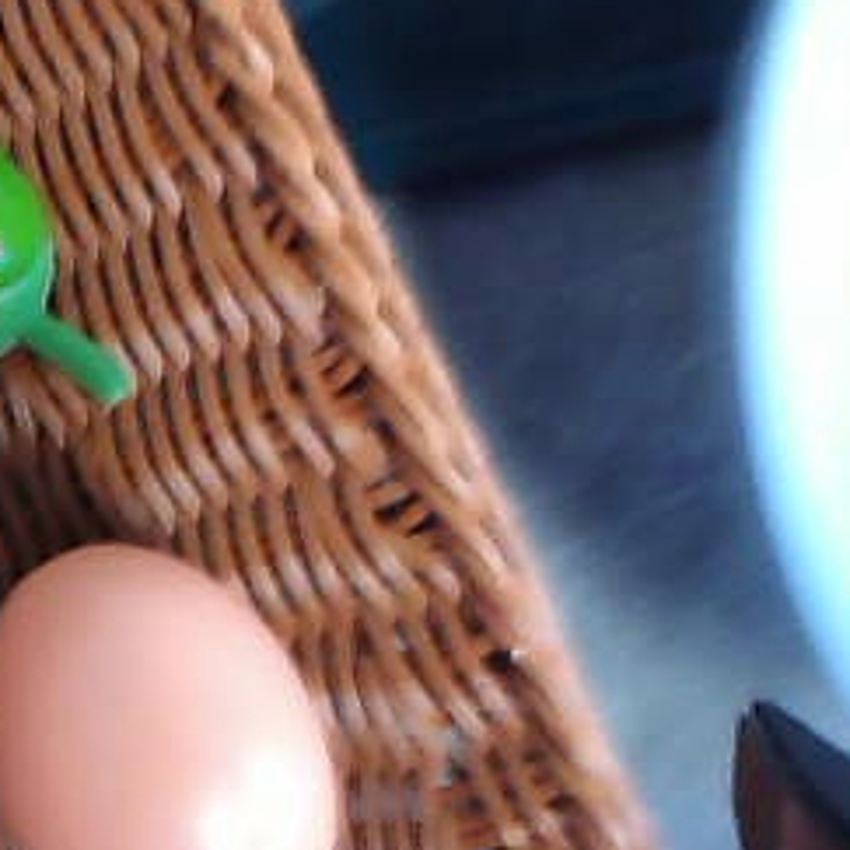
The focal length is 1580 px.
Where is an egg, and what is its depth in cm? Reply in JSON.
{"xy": [166, 792], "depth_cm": 20.0}
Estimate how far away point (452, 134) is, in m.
0.320
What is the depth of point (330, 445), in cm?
22.5
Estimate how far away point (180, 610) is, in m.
0.214
